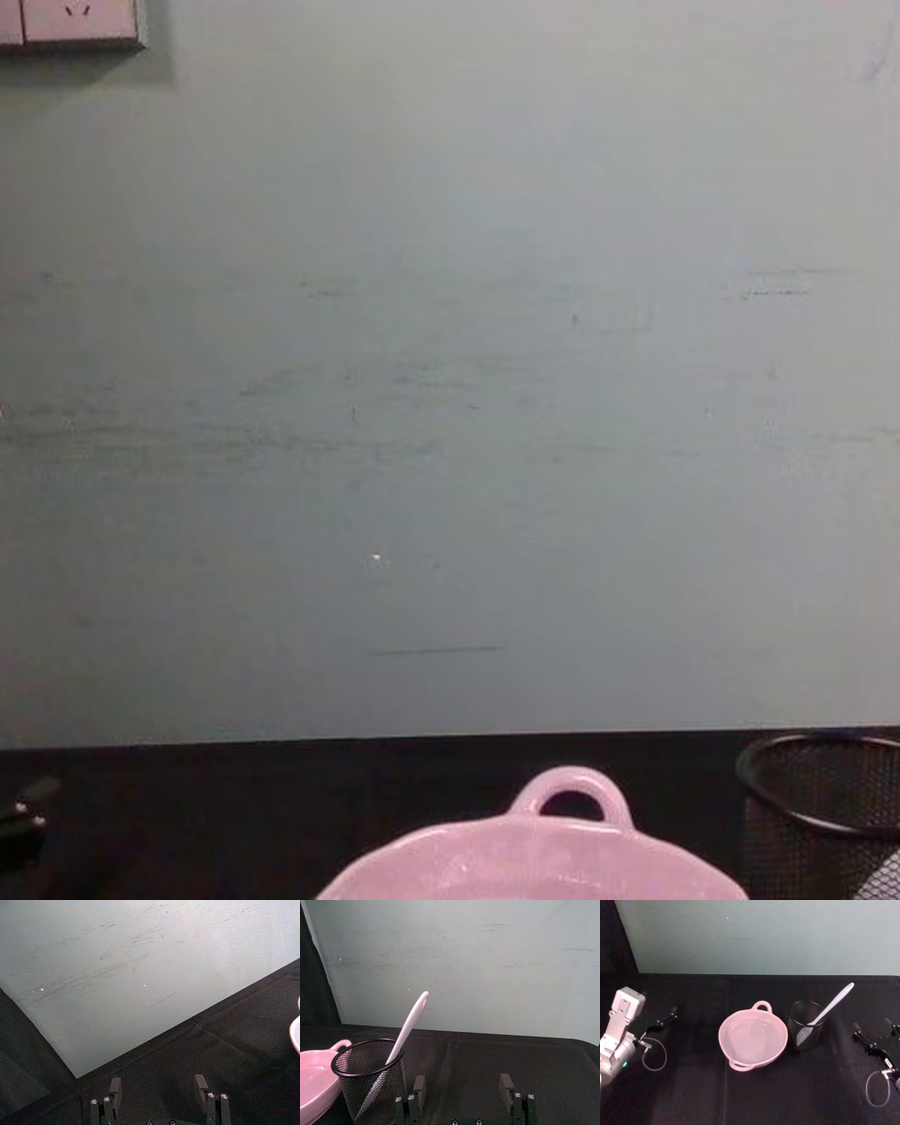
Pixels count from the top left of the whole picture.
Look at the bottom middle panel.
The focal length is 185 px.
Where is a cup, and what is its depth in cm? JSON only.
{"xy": [352, 1087], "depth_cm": 21.8}
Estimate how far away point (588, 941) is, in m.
0.632
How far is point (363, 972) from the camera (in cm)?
85.6
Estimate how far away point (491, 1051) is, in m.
0.423
